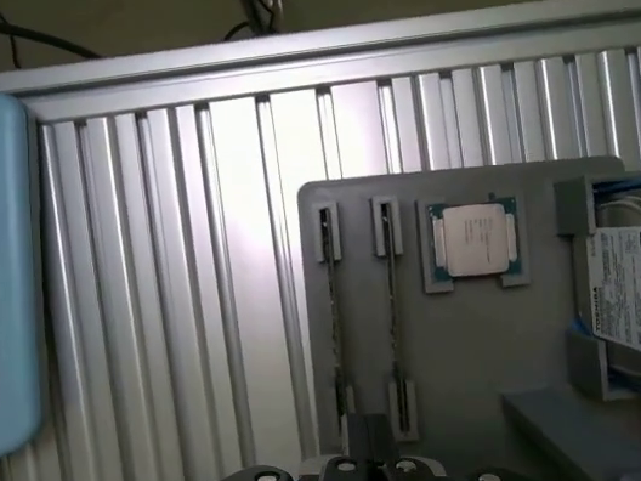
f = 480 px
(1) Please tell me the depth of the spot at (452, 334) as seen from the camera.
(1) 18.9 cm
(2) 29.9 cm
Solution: (2)
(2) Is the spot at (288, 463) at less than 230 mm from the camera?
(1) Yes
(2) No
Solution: (2)
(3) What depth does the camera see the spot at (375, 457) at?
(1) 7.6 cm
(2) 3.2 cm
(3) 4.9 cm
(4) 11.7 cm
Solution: (4)
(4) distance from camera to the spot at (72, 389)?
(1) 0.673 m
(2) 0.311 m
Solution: (2)
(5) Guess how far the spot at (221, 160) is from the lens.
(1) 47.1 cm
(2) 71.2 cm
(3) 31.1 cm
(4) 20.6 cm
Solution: (3)
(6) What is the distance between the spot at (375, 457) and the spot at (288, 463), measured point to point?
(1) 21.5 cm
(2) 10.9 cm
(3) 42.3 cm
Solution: (1)
